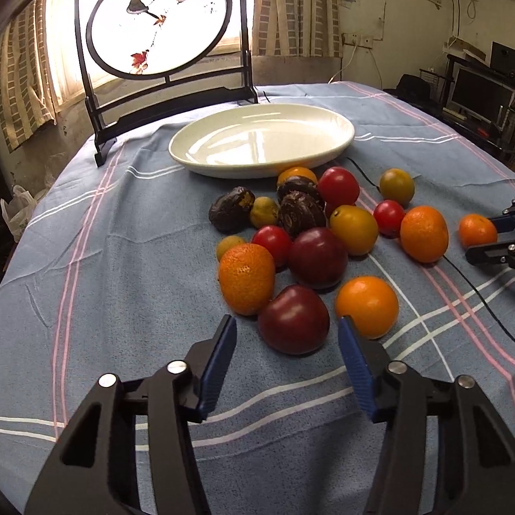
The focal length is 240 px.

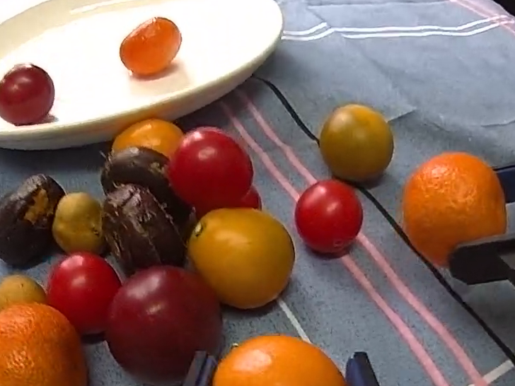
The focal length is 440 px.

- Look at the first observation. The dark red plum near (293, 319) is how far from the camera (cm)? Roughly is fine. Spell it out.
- twelve centimetres
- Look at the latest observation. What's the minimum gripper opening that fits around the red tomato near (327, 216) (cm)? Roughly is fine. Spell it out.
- three centimetres
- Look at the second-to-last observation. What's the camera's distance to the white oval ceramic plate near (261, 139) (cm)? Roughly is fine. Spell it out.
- thirty-three centimetres
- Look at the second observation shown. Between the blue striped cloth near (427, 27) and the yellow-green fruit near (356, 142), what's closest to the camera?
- the yellow-green fruit
